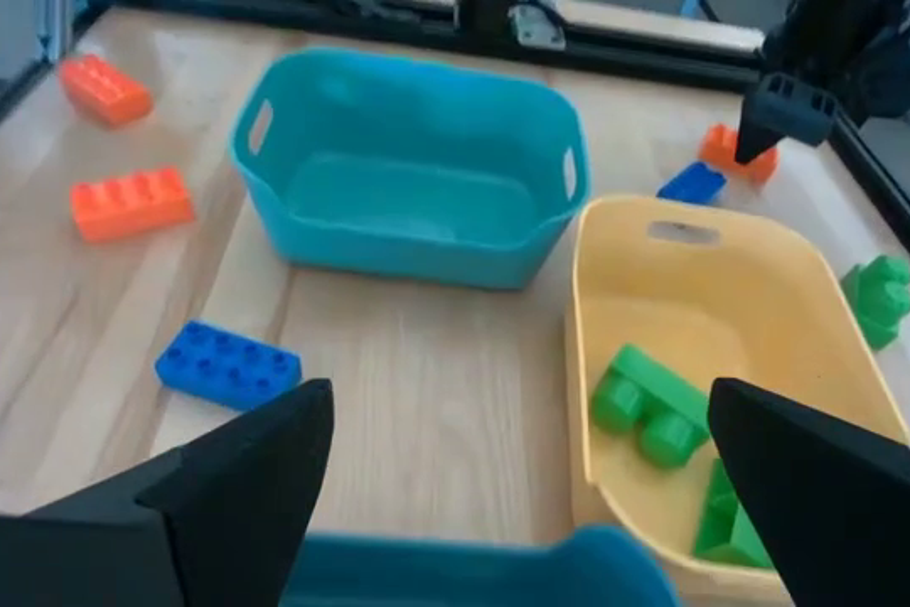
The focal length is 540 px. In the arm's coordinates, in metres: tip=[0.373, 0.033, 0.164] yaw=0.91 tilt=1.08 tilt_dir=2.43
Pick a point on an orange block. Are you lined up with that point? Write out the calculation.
Orange block: at (135, 203)
Going straight down, the gripper lands at: (464, 573)
Offset right in the image ≈ -0.203 m
Offset up in the image ≈ 0.204 m
Image right, in the arm's axes = (cos(yaw), sin(yaw)) = (cos(0.91), sin(0.91)) = (0.614, 0.790)
Image up, in the arm's axes = (-sin(yaw), cos(yaw)) = (-0.790, 0.614)
Move = offset right × image right + offset up × image up = -0.203 × (0.614, 0.790) + 0.204 × (-0.790, 0.614) = (-0.286, -0.035) m
Goal = tip + move = (0.373, 0.033) + (-0.286, -0.035) = (0.087, -0.002) m
Length of the move = √((-0.286)² + (-0.035)²) = 0.288 m
Lined up (within 0.02 m)? 0.288 ≥ 0.02, so no
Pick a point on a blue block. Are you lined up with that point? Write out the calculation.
Blue block: at (218, 365)
Going straight down, the gripper lands at: (464, 573)
Offset right in the image ≈ -0.121 m
Offset up in the image ≈ 0.094 m
Image right, in the arm's axes = (cos(yaw), sin(yaw)) = (cos(0.91), sin(0.91)) = (0.614, 0.790)
Image up, in the arm's axes = (-sin(yaw), cos(yaw)) = (-0.790, 0.614)
Move = offset right × image right + offset up × image up = -0.121 × (0.614, 0.790) + 0.094 × (-0.790, 0.614) = (-0.149, -0.038) m
Goal = tip + move = (0.373, 0.033) + (-0.149, -0.038) = (0.224, -0.005) m
Length of the move = √((-0.149)² + (-0.038)²) = 0.154 m
Lined up (within 0.02 m)? 0.154 ≥ 0.02, so no
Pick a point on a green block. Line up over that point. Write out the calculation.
Green block: at (877, 289)
Going straight down, the gripper lands at: (464, 573)
Offset right in the image ≈ 0.277 m
Offset up in the image ≈ 0.188 m
Image right, in the arm's axes = (cos(yaw), sin(yaw)) = (cos(0.91), sin(0.91)) = (0.614, 0.790)
Image up, in the arm's axes = (-sin(yaw), cos(yaw)) = (-0.790, 0.614)
Move = offset right × image right + offset up × image up = 0.277 × (0.614, 0.790) + 0.188 × (-0.790, 0.614) = (0.022, 0.334) m
Goal = tip + move = (0.373, 0.033) + (0.022, 0.334) = (0.395, 0.367) m
Length of the move = √(0.022² + 0.334²) = 0.335 m
Lined up before moving (within 0.02 m)? 0.335 ≥ 0.02, so no
